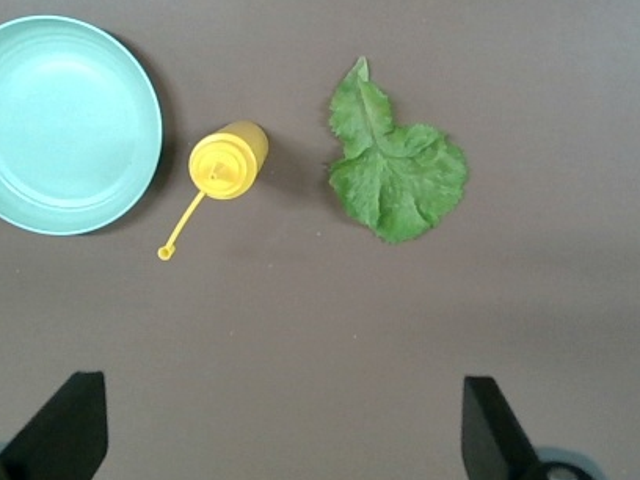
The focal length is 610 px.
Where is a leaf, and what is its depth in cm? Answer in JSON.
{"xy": [394, 167], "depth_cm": 55.8}
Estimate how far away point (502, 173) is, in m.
0.568
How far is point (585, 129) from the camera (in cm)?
55.9
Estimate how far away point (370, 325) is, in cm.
59.5
